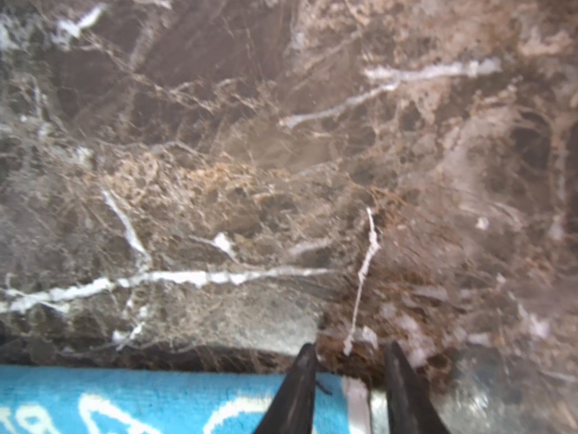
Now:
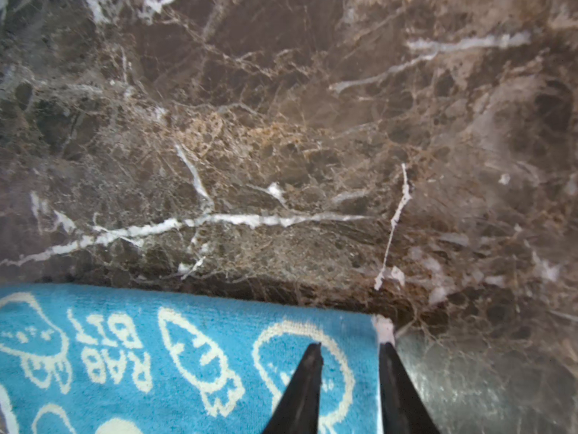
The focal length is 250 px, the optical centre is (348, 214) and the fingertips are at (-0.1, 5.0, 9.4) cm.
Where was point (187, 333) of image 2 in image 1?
[119, 423]
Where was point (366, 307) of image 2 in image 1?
[335, 374]
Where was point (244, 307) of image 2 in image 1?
[190, 383]
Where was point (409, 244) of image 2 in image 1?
[380, 301]
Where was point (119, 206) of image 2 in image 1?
[38, 266]
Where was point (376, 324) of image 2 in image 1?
[347, 390]
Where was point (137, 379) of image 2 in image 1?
out of view
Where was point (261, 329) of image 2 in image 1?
[211, 411]
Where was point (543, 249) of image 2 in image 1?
[530, 301]
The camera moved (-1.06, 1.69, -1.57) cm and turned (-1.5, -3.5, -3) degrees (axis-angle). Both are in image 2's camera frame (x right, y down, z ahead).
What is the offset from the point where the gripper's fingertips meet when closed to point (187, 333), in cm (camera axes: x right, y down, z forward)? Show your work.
Match in image 1: (119, 423)
Lens distortion: small
Corrected for the turn = (119, 423) rotated by (1.5, 3.5, 3) degrees = (140, 391)
Shift in y = 391 - 333 = 58 px
Pixels from centre = 391 - 214 = 177 px
Depth = (focal length × move down - pixels from centre × move ahead) / shift = (250 × 1.69 - 177 × (-1.57)) / 58 = (422.5 - (-277.89)) / 58 = 700.39 / 58 = 12.1 cm
Right of the camera ≈ -7.8 cm
Down from the camera ≈ 5.4 cm
Offset = (right, down, depth) - fingertips = (-7.8, 5.4, 12.1) - (-0.1, 5.0, 9.4) = (-7.7, 0.4, 2.7) cm
Would closing now pinch that exact spot? no
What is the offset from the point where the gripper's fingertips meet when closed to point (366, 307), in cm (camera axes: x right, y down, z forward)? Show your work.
Match in image 1: (335, 374)
Lens distortion: small
Corrected for the turn = (335, 374) rotated by (1.5, 3.5, 3) degrees = (342, 364)
Shift in y = 364 - 307 = 57 px
Pixels from centre = 364 - 214 = 150 px
Depth = (focal length × move down - pixels from centre × move ahead) / shift = (250 × 1.69 - 150 × (-1.57)) / 57 = (422.5 - (-235.5)) / 57 = 658 / 57 = 11.5 cm
Right of the camera ≈ 0.8 cm
Down from the camera ≈ 4.0 cm
Offset = (right, down, depth) - fingertips = (0.8, 4.0, 11.5) - (-0.1, 5.0, 9.4) = (0.9, -1.0, 2.1) cm
Would closing now pinch that exact spot? no
